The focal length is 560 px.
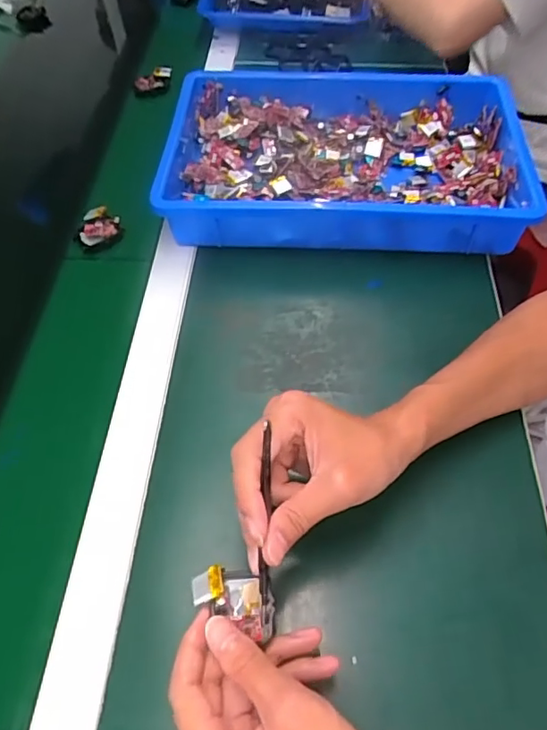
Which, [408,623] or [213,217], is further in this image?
[213,217]

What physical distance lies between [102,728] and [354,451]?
226mm

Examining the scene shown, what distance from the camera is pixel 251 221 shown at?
0.531m

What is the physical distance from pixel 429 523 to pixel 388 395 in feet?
0.379

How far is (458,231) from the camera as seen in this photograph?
0.530m

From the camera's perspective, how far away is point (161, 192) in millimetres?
539

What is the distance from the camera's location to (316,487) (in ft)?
1.098

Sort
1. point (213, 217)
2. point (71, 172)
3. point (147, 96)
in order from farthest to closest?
point (71, 172) > point (147, 96) > point (213, 217)

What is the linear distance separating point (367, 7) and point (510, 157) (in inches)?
14.02

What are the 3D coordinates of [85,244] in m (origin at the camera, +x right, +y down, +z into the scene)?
(-0.198, -0.126, 0.590)

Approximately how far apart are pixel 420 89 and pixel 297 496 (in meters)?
0.531

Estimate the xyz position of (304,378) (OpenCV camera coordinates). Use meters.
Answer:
(0.027, 0.012, 0.479)

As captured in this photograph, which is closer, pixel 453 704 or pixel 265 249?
pixel 453 704

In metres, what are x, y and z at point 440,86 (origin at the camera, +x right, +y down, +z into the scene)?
(0.192, -0.321, 0.638)

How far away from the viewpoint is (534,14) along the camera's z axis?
2.199ft

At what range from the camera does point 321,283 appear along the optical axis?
1.818 ft

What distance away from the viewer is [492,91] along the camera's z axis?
634 mm

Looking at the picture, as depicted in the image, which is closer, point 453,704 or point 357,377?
point 453,704

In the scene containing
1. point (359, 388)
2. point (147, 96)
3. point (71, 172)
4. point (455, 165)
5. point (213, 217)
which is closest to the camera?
point (359, 388)

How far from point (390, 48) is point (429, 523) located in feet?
2.190

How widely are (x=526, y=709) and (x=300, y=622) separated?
0.479 feet

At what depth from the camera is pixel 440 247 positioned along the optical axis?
55.5 centimetres

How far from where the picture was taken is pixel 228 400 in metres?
0.471
